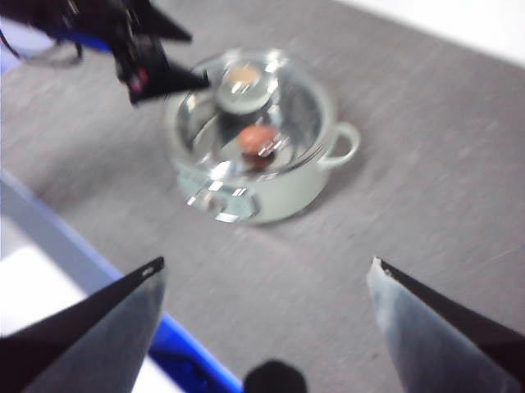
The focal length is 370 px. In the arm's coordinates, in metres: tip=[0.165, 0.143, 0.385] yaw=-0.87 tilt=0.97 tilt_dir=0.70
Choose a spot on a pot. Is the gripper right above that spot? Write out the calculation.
Pot: pixel (271, 196)
Spot straight below the gripper: below the image
Gap right in the image ≈ 0.005 m
Gap up in the image ≈ 0.214 m
Image right, in the arm's axes = (cos(yaw), sin(yaw)) = (cos(-0.87), sin(-0.87)) = (0.645, -0.764)
Image up, in the arm's axes = (-sin(yaw), cos(yaw)) = (0.764, 0.645)
Move = gap right · image right + gap up · image up = 0.005 · (0.645, -0.764) + 0.214 · (0.764, 0.645) = (0.167, 0.134) m
New position = tip + move = (0.165, 0.143) + (0.167, 0.134) = (0.332, 0.277) m
Distance to move = √(0.167² + 0.134²) = 0.214 m
Lined up (within 0.02 m)? 0.214 ≥ 0.02, so no
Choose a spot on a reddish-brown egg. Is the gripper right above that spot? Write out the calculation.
Reddish-brown egg: pixel (258, 137)
Spot straight below the gripper: below the image
Gap right in the image ≈ -0.013 m
Gap up in the image ≈ 0.321 m
Image right, in the arm's axes = (cos(yaw), sin(yaw)) = (cos(-0.87), sin(-0.87)) = (0.645, -0.764)
Image up, in the arm's axes = (-sin(yaw), cos(yaw)) = (0.764, 0.645)
Move = gap right · image right + gap up · image up = -0.013 · (0.645, -0.764) + 0.321 · (0.764, 0.645) = (0.237, 0.217) m
New position = tip + move = (0.165, 0.143) + (0.237, 0.217) = (0.402, 0.360) m
Distance to move = √(0.237² + 0.217²) = 0.321 m
Lined up (within 0.02 m)? 0.321 ≥ 0.02, so no
